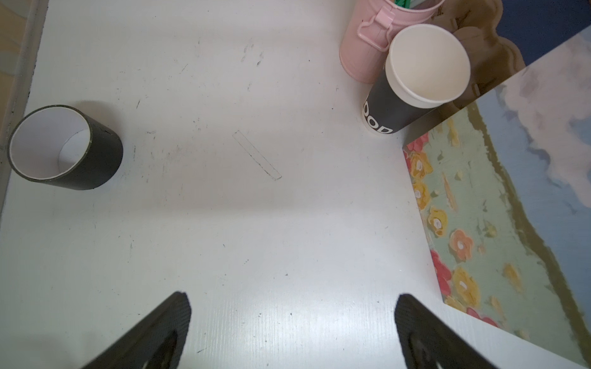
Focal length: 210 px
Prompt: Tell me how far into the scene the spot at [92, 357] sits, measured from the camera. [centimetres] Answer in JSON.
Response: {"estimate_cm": 24.1}

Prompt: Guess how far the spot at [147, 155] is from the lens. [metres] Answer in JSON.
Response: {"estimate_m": 0.290}

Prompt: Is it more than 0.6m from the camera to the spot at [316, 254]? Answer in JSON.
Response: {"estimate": false}

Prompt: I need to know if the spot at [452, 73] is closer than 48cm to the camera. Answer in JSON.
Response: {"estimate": true}

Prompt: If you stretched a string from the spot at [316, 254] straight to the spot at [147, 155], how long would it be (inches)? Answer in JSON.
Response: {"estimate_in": 10.4}

